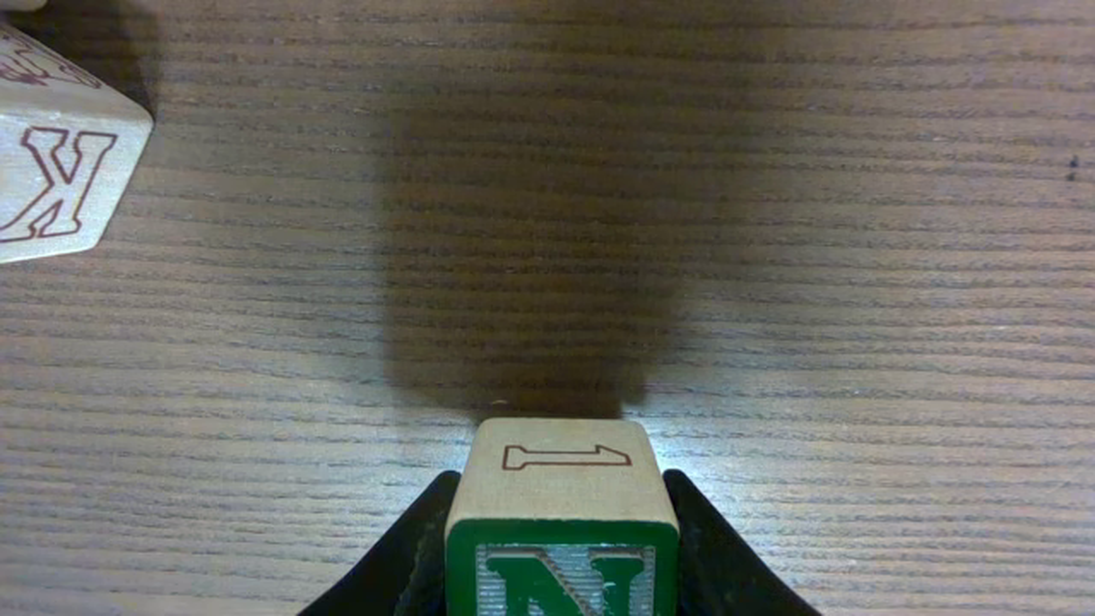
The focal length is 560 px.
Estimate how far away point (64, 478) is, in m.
0.115
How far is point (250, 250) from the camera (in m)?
0.105
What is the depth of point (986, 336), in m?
0.110
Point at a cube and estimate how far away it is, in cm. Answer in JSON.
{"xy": [560, 527], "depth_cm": 7.0}
